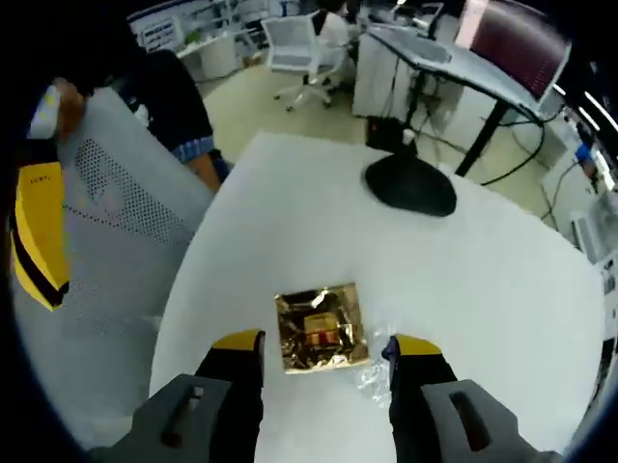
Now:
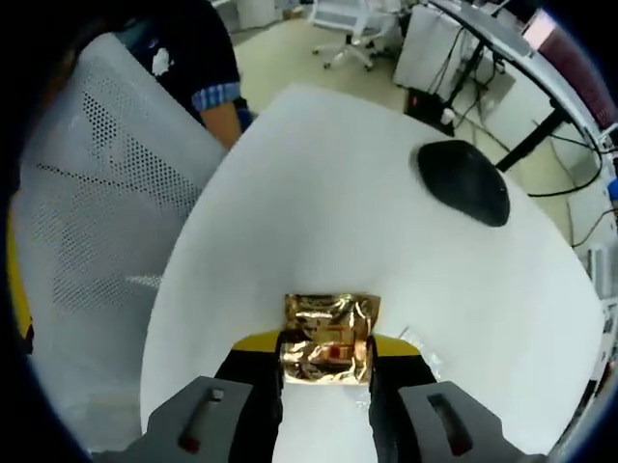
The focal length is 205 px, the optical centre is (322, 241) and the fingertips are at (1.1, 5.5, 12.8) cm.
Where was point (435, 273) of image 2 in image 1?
[400, 264]
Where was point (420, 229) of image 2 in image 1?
[377, 231]
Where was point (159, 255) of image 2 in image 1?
[163, 287]
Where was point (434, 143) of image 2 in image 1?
[377, 162]
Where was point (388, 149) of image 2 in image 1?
[342, 174]
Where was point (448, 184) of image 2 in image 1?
[394, 193]
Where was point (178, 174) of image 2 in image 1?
[174, 214]
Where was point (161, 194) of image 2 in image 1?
[161, 235]
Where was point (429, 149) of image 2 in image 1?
[373, 167]
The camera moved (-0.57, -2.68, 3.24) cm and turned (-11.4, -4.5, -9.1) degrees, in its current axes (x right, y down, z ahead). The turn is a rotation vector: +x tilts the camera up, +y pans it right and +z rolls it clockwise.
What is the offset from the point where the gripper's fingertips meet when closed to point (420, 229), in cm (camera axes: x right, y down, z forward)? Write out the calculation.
In image 1: (377, 231)
Lens distortion: small
Corrected for the turn = (377, 231) rotated by (11.4, 4.5, 9.1) degrees = (401, 199)
Parallax in y = 199 − 229 = -30 px
Pixels from centre = 199 − 241 = -42 px
Depth = (focal length × move down − pixels from centre × move ahead) ÷ parallax = (205 × (-2.68) − (-42) × 3.24) ÷ (-30) = (-549.4 − (-136.08)) ÷ (-30) = -413.32 ÷ (-30) = 13.8 cm
Right of the camera ≈ 7.2 cm
Down from the camera ≈ -0.9 cm
From the fingertips = (right, down, depth) − fingertips = (7.2, -0.9, 13.8) − (1.1, 5.5, 12.8) = (6.1, -6.4, 1.0) cm
If I closed now, would that point be between the fingertips? no
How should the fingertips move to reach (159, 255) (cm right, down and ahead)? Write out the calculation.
In image 1: (163, 287)
Lens distortion: too large to triangulate
Depth ≈ 15.0 cm
Right of the camera ≈ -15.5 cm
Down from the camera ≈ 1.3 cm
From the fingertips = (right, down, depth) − fingertips = (-15.5, 1.3, 15.0) − (1.1, 5.5, 12.8) = (-16.6, -4.2, 2.2) cm
If I closed now, would that point be between the fingertips? no
